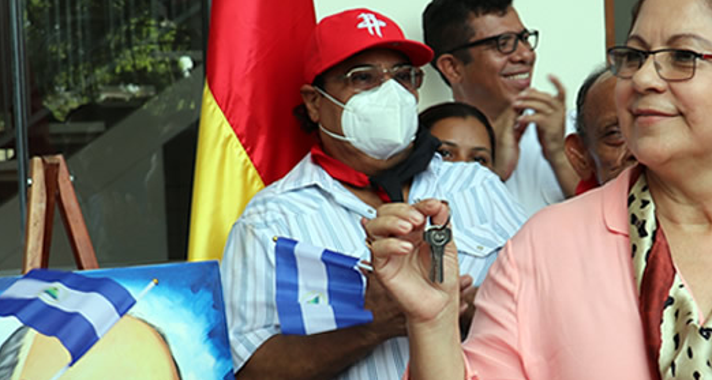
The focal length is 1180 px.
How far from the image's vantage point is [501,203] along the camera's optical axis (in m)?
2.74

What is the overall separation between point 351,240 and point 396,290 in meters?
0.94

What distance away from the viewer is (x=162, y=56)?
3480 millimetres

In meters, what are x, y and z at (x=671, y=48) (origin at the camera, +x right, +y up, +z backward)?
(0.47, 0.21, -1.79)

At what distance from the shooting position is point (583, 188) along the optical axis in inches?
112

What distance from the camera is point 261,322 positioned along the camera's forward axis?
2.51m

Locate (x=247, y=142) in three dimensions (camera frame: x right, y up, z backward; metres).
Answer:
(-0.28, 0.12, -3.03)

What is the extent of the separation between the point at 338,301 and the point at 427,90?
136 cm

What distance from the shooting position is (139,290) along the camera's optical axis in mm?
2360

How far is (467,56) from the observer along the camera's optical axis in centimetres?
345

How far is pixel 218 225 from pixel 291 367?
2.20ft

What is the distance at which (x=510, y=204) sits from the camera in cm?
276

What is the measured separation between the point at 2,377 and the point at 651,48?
1.33 metres

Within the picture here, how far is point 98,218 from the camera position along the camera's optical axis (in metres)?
3.37

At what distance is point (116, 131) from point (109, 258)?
14.7 inches

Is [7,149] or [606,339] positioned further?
[7,149]

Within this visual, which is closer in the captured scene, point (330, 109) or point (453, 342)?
point (453, 342)

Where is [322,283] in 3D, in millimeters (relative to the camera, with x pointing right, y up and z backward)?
(-69, -192, -2402)

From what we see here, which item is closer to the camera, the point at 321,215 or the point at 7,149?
the point at 321,215

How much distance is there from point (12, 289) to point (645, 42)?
1.19 m

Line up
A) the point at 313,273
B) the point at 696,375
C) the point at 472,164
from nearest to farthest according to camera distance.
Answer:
the point at 696,375, the point at 313,273, the point at 472,164

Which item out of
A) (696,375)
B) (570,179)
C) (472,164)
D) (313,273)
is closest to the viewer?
(696,375)

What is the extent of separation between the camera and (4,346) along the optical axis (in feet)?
7.37
